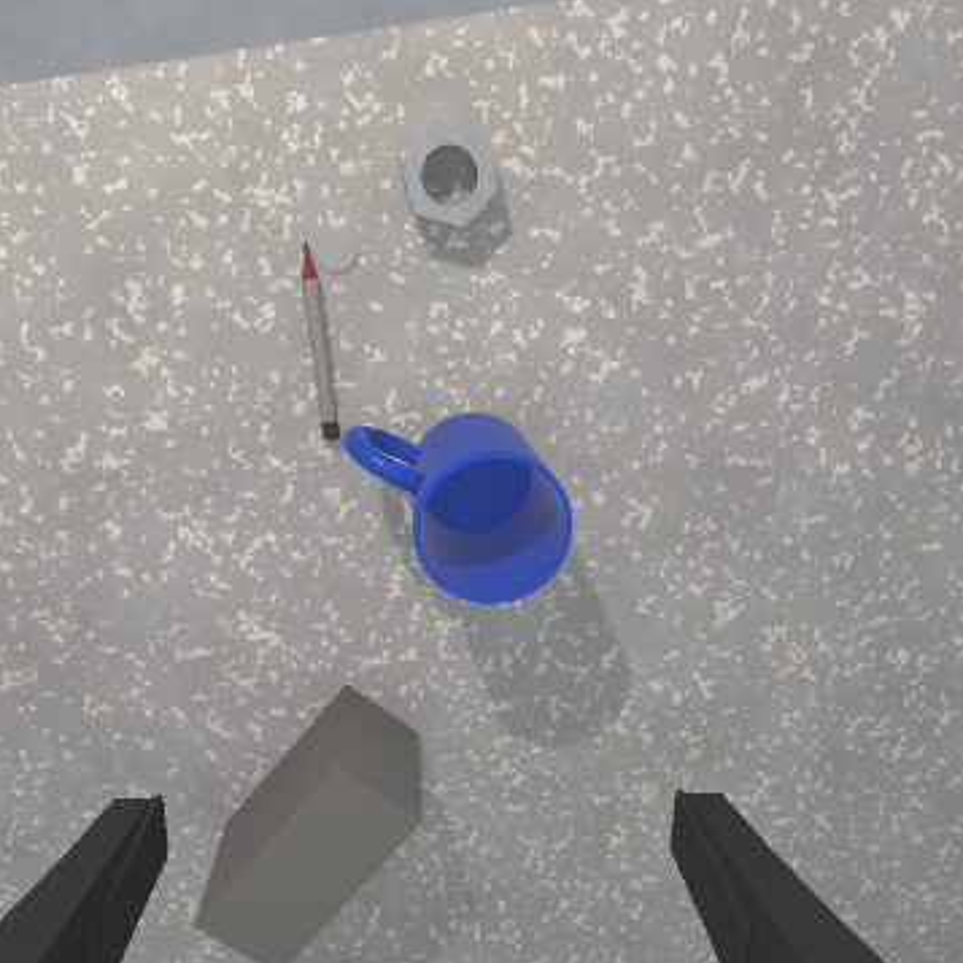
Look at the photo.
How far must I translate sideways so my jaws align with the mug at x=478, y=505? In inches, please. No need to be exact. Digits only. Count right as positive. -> 1
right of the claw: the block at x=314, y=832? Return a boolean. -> false
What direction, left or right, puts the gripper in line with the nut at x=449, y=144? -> right
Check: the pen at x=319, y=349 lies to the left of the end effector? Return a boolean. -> true
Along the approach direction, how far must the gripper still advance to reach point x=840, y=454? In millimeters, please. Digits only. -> 299
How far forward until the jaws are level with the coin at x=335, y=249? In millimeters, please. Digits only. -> 287
